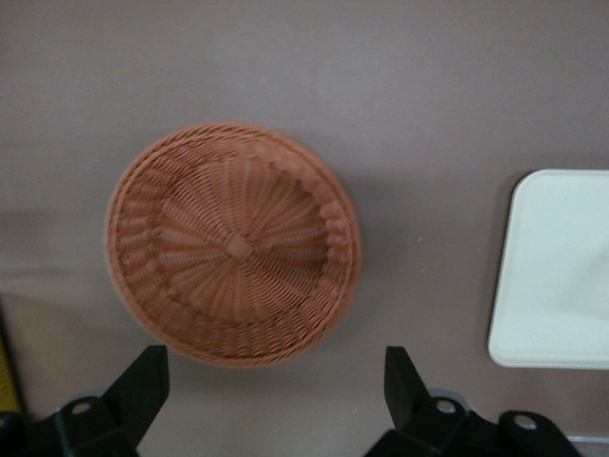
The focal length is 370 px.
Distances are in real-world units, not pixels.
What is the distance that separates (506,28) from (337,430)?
0.57m

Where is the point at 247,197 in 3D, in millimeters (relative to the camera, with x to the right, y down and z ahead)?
(-72, -44, 450)

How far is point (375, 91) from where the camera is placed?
42.2 cm

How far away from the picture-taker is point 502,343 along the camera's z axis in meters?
0.50

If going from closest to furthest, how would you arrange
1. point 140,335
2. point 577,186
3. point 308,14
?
point 308,14
point 577,186
point 140,335

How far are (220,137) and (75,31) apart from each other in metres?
0.21

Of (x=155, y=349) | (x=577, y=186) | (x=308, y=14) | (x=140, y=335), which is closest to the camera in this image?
(x=155, y=349)

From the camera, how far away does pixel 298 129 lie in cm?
43.5

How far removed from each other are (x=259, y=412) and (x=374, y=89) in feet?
1.56

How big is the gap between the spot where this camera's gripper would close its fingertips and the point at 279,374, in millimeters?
396

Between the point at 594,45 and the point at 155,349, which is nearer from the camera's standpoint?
the point at 155,349

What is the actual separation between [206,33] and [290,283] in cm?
30.8

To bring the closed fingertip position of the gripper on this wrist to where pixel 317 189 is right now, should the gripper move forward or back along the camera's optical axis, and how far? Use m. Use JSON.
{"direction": "forward", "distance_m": 0.257}

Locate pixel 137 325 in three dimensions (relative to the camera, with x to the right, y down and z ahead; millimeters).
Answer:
(-237, 128, 514)

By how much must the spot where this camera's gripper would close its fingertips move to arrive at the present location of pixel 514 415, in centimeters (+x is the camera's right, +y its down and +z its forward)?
(6.9, -0.3, -6.3)

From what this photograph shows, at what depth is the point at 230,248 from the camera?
468 mm

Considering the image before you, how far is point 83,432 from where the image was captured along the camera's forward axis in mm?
94

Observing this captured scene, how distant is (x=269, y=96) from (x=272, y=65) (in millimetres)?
34

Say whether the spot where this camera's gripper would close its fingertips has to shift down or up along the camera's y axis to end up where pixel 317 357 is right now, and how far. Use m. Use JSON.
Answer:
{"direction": "down", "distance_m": 0.122}

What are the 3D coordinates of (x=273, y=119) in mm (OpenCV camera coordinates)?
(-39, -134, 433)

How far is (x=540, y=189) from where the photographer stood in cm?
44.3

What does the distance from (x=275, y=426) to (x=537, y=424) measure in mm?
532

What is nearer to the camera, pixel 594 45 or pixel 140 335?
pixel 594 45

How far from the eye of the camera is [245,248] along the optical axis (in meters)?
0.47

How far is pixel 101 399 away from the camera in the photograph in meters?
0.11

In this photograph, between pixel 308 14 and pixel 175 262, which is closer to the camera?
pixel 308 14

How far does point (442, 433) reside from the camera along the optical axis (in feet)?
0.30
